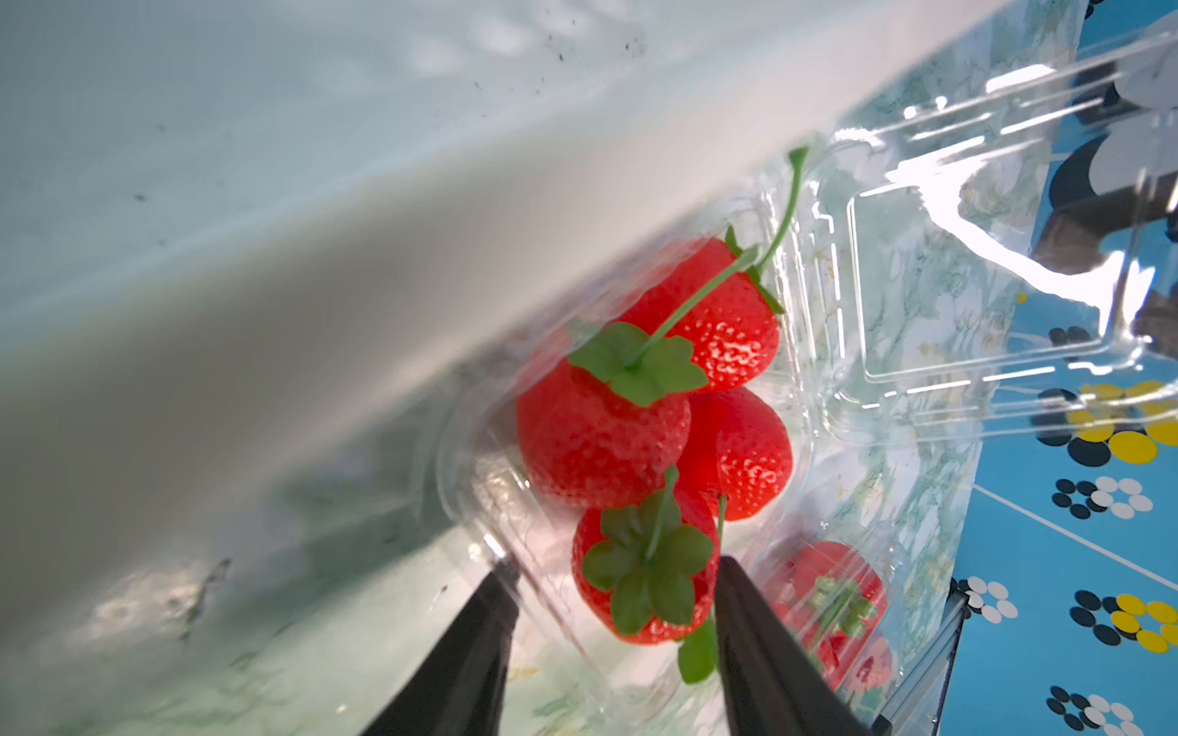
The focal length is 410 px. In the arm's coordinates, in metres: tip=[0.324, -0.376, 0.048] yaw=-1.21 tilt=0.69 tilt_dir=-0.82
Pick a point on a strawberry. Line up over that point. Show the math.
Strawberry: at (738, 456)
Spot straight below the gripper: (592, 565)
Gap right in the image ~ 0.044 m
Gap up in the image ~ 0.017 m
Image right, in the arm's axes = (cos(yaw), sin(yaw)) = (cos(-1.21), sin(-1.21)) = (0.353, -0.936)
Image up, in the arm's axes = (-sin(yaw), cos(yaw)) = (0.936, 0.353)
Move = gap right * image right + gap up * image up = 0.044 * (0.353, -0.936) + 0.017 * (0.936, 0.353) = (0.031, -0.035) m
Target = tip + move = (0.324, -0.376) + (0.031, -0.035) = (0.355, -0.411) m
Distance to move = sqrt(0.031**2 + (-0.035)**2) = 0.047 m
Lined up already (within 0.02 m)? 0.047 >= 0.02, so no
